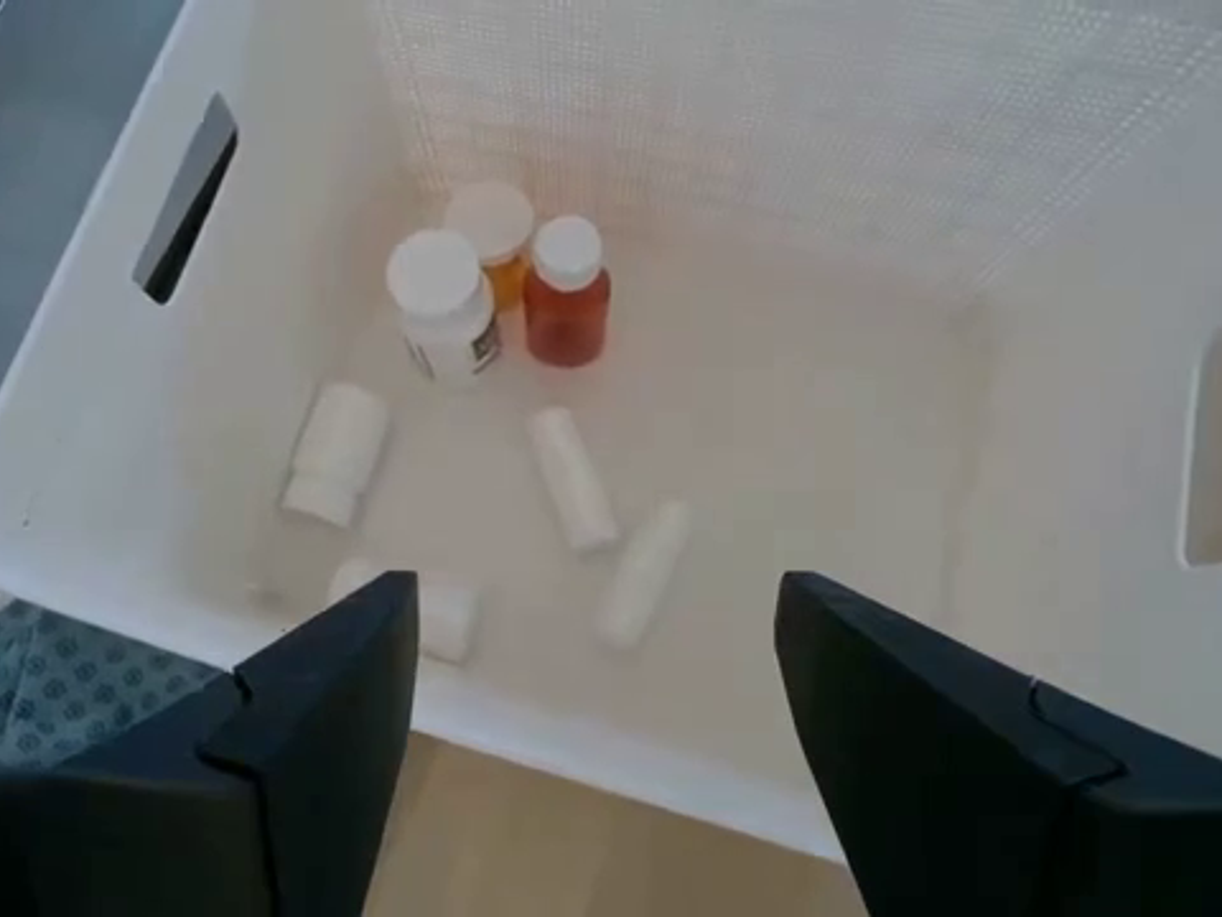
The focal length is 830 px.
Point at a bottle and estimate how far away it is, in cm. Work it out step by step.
Location: (566, 289)
Edge pixels: (525, 291), (609, 291)
Size in the image = 609 - 525 = 84 px
True size ≈ 3.9 cm
Depth = focal length * true size / size in the image = 830 * 3.9 / 84 = 38.5 cm
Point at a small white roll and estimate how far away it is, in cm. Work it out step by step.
Location: (558, 447)
Edge pixels: (545, 412), (598, 547)
Size in the image = sqrt((598 - 545)^2 + (547 - 412)^2) = 145 px
True size ≈ 7.8 cm
Depth = focal length * true size / size in the image = 830 * 7.8 / 145 = 44.6 cm
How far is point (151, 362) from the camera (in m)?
0.304
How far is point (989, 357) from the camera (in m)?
0.453
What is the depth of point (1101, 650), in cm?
30.5
